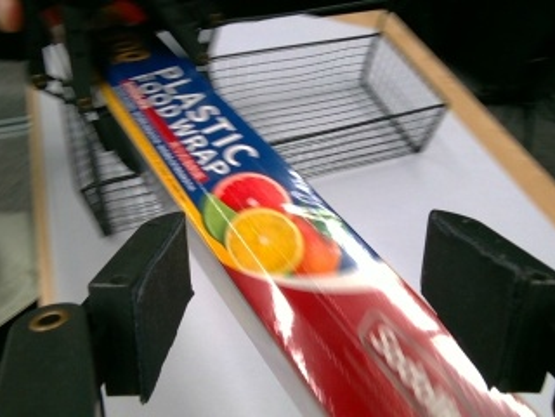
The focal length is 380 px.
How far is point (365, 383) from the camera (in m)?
0.118
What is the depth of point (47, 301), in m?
0.325
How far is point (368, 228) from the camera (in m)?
0.393
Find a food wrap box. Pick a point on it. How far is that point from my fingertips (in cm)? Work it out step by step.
Where the fingertips would meet: pixel (302, 237), depth ≈ 11.2 cm
Food wrap box: pixel (375, 355), depth ≈ 12.2 cm
Ahead = object depth − fingertip depth = 12.2 − 11.2 = 1.0 cm
Right of the fingertips ≈ 2.4 cm
Down from the fingertips ≈ 3.9 cm
Straight-line distance = √(ahead² + right² + down²) = √(1.0² + 2.4² + 3.9²) = 4.7 cm
